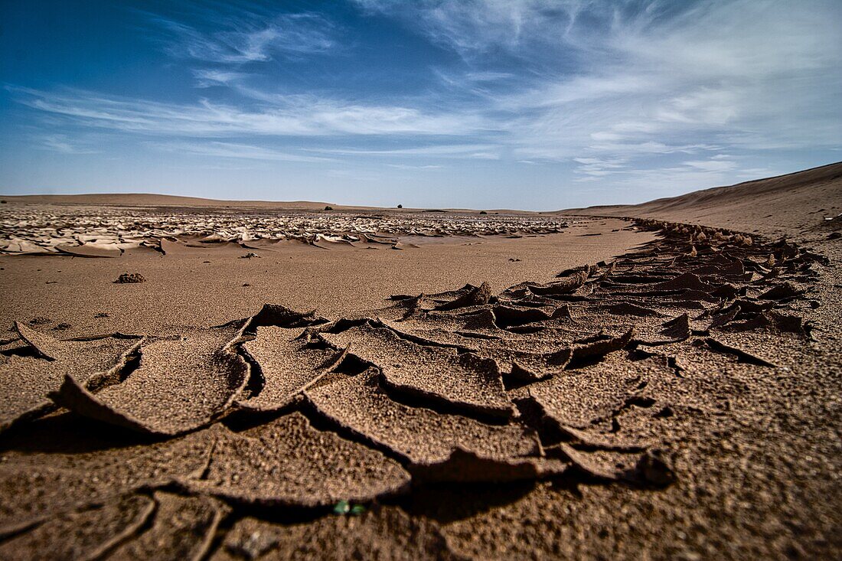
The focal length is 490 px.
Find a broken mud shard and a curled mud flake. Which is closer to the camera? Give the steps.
Broken mud shard: at (430, 434), depth ≈ 31.2 cm
Curled mud flake: at (297, 468), depth ≈ 28.4 cm
Compare the depths: 28.4 < 31.2
Closer: curled mud flake
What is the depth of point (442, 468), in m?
0.268
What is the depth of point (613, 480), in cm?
26.8
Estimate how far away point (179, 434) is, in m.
0.310
